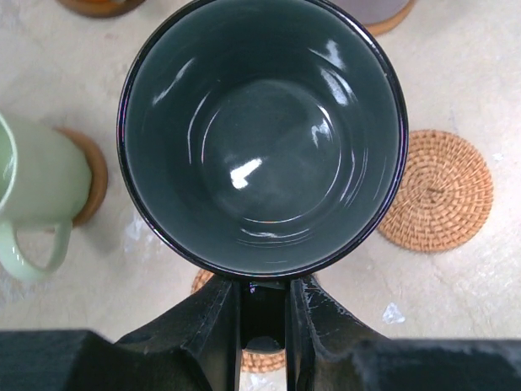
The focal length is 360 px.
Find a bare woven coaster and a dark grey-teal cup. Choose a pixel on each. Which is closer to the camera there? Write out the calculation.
Bare woven coaster: at (440, 206), depth ~ 28.4 cm
Dark grey-teal cup: at (261, 125), depth ~ 13.2 cm
Depths: 13.2 < 28.4
Closer to the camera: dark grey-teal cup
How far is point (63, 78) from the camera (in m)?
0.32
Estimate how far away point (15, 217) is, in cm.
22.7
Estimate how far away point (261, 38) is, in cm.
12.0
